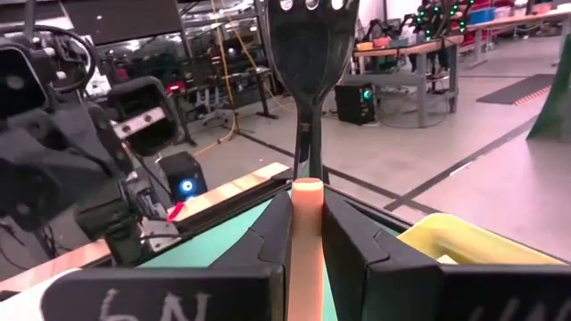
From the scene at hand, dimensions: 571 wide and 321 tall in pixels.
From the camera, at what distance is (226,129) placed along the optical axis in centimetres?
432.1

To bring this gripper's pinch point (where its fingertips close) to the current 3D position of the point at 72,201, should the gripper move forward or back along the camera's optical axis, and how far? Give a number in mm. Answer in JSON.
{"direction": "forward", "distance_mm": 69}

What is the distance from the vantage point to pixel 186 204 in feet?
2.190

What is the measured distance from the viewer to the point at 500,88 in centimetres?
364.3

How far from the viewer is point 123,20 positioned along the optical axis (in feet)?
12.098

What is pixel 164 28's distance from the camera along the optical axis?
3.908 metres

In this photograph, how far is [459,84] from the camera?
419.8 cm

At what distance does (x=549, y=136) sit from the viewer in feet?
7.714

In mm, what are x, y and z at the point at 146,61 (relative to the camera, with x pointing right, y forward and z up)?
(-1810, 3809, 1267)

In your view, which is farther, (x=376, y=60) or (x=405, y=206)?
(x=376, y=60)

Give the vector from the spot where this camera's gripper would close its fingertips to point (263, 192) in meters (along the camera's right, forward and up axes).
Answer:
(-0.057, 0.552, -0.061)

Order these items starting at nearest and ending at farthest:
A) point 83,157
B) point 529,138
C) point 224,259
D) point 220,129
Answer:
point 224,259
point 83,157
point 529,138
point 220,129

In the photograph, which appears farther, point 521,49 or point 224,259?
point 521,49

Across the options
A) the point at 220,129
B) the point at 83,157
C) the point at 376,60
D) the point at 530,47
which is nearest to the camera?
the point at 83,157

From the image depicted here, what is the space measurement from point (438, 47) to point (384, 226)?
2955mm

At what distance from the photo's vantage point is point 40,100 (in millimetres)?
197

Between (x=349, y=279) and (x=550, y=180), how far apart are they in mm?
2484

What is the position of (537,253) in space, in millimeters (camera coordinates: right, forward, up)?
(262, 298, -100)

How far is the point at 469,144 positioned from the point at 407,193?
0.939m

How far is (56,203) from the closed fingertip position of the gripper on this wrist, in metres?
0.162

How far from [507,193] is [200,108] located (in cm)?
389.2

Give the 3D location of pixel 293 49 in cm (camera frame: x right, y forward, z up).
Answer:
(0.3, 8.8, 3.2)

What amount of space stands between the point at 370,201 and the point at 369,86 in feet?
5.784

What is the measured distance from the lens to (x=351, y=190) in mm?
2204

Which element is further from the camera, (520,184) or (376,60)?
(376,60)

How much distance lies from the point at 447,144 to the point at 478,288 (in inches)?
114.25

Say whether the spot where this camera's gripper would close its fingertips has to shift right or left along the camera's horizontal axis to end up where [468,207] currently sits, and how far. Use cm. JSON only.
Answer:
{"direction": "right", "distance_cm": 113.5}
